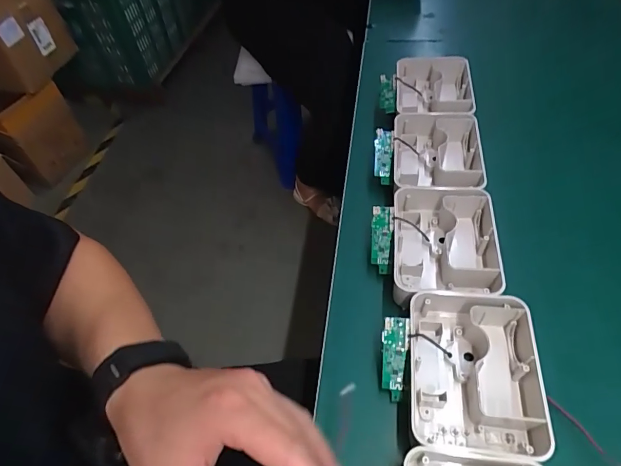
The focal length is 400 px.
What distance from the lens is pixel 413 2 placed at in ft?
2.428

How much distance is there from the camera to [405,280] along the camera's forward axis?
417mm

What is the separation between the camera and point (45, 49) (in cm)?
132.8

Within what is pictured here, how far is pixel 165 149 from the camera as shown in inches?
69.28

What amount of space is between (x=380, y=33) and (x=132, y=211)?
139.9cm

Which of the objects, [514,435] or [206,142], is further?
[206,142]

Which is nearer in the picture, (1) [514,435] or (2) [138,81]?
(1) [514,435]

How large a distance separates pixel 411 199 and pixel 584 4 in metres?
0.605

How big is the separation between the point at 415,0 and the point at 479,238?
0.537m

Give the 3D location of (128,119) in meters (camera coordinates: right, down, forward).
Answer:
(-0.786, -0.488, 1.743)

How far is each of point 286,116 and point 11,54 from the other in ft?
2.915

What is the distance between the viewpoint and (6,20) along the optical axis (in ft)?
3.942

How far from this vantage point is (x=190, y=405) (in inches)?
8.86

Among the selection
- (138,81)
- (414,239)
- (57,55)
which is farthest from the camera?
(138,81)

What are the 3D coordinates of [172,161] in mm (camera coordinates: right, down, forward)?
(-601, -311, 1757)

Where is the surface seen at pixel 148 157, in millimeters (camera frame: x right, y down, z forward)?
(-705, -329, 1760)

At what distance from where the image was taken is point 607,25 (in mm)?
690

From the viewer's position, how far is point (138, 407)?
235mm

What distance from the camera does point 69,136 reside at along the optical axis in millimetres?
1507

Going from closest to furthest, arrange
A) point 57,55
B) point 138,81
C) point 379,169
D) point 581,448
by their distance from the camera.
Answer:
point 581,448, point 379,169, point 57,55, point 138,81

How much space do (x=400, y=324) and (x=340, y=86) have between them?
3.776 feet

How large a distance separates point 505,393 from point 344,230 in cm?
22.6

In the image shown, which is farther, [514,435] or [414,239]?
[414,239]
